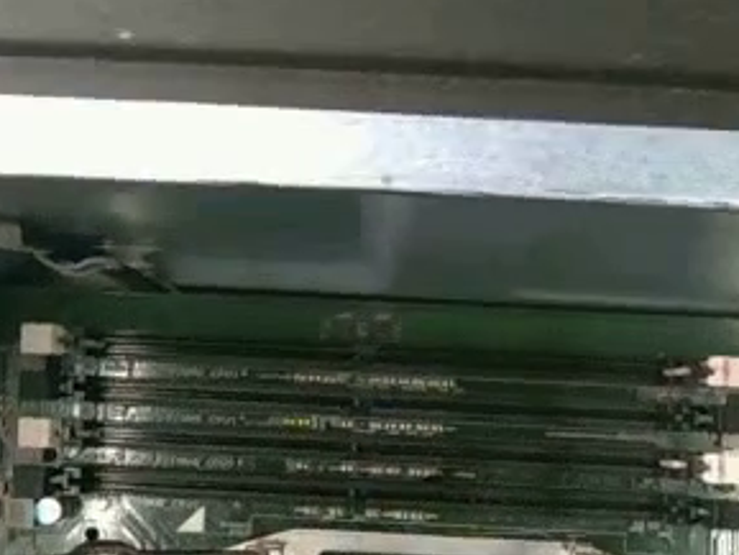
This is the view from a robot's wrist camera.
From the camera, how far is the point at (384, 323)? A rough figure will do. 0.23m
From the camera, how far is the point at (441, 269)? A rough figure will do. 0.19m
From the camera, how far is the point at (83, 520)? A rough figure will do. 0.23m
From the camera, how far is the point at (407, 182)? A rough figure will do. 0.09m
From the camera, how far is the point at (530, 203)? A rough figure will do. 0.09m
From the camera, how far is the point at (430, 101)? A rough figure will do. 0.09m
